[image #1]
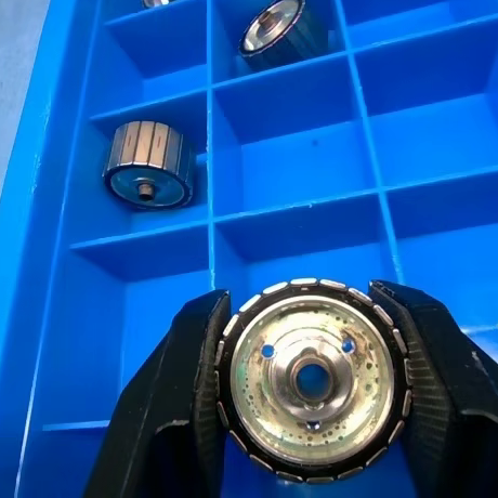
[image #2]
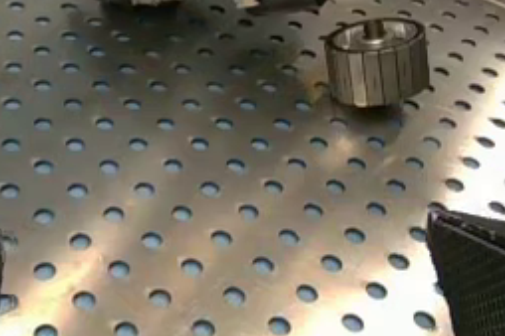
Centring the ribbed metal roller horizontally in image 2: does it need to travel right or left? left
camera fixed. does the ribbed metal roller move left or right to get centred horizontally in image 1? right
